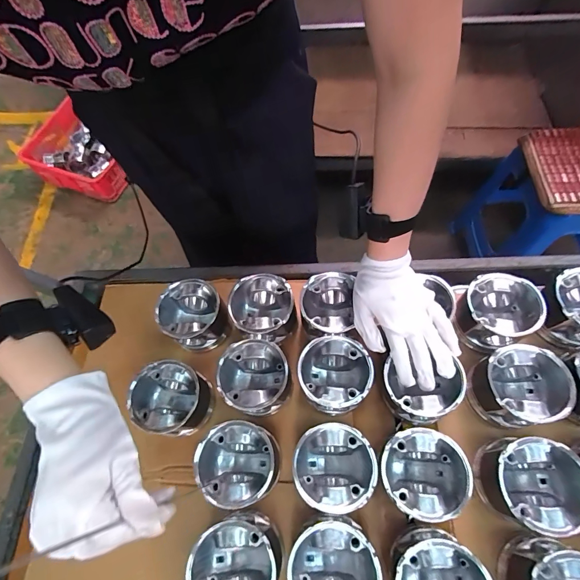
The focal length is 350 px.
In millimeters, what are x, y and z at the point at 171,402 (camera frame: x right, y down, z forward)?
(-169, 161, 494)

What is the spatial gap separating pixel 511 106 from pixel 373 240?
1.24 m

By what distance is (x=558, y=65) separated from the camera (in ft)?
3.72

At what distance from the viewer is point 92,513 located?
0.24 meters

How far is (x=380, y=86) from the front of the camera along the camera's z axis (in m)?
0.32

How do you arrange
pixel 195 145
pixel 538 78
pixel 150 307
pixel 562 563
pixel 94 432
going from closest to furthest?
pixel 94 432
pixel 562 563
pixel 195 145
pixel 150 307
pixel 538 78

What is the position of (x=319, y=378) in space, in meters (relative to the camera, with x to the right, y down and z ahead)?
(0.042, 0.125, 0.490)

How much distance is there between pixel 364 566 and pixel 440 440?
16.5cm

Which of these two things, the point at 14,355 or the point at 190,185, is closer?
the point at 14,355

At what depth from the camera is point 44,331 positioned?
302 mm

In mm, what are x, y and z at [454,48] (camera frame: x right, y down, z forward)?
(129, -189, 271)

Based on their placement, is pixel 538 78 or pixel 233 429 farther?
pixel 538 78

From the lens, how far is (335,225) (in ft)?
4.66

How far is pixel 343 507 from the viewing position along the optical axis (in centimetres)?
37.9

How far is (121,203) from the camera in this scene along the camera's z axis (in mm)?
1521

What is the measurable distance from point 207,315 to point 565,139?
1.04 meters

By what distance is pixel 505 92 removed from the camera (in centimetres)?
128.0

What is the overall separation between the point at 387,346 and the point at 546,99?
1.29 m

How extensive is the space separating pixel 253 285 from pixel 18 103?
190.7cm

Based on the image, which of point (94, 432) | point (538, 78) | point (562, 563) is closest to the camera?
point (94, 432)

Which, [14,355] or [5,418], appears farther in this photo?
[5,418]

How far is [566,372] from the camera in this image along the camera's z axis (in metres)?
0.41

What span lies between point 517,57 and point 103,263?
174.2cm
